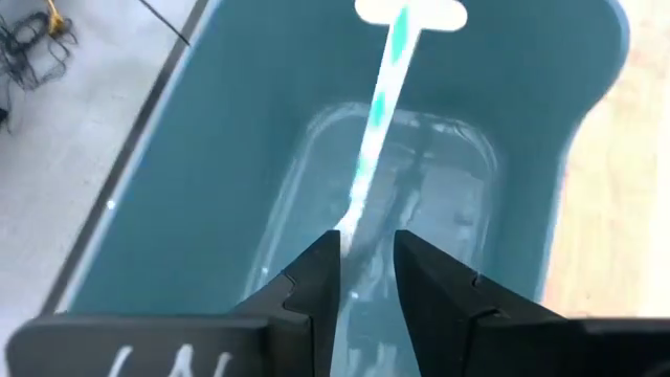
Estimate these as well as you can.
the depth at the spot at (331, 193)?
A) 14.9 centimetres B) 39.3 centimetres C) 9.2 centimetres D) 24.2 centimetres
D) 24.2 centimetres
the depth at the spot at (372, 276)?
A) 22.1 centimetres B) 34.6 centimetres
A) 22.1 centimetres
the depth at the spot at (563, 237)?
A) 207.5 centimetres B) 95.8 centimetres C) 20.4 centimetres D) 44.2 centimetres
C) 20.4 centimetres
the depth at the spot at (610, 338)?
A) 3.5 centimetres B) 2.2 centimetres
A) 3.5 centimetres
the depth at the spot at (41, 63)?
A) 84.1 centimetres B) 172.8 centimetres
B) 172.8 centimetres
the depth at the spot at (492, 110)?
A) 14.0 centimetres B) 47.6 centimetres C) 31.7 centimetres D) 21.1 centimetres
D) 21.1 centimetres
